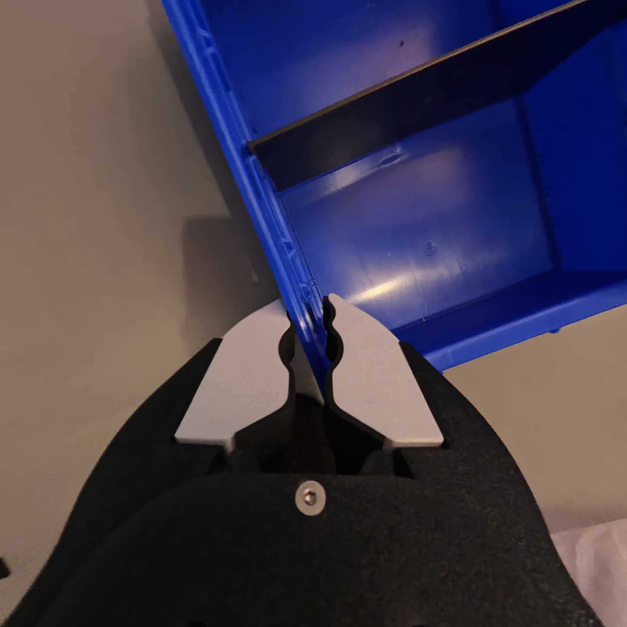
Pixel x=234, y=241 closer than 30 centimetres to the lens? yep
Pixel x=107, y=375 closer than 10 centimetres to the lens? nope
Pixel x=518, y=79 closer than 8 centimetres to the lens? nope
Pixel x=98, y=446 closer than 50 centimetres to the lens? yep
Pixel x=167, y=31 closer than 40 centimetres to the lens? yep
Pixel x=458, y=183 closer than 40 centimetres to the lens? yep
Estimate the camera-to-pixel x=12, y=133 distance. Looking through the camera, pixel x=12, y=133 is about 18.8 centimetres away.
